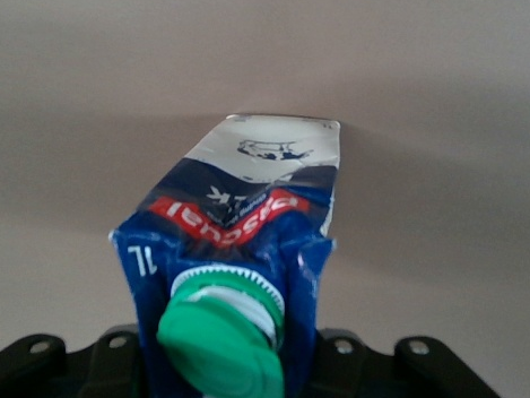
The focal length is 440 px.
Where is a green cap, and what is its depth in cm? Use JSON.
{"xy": [223, 354], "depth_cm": 11.3}
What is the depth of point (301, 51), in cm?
27.4
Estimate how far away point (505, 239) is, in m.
0.304
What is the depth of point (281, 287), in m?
0.123
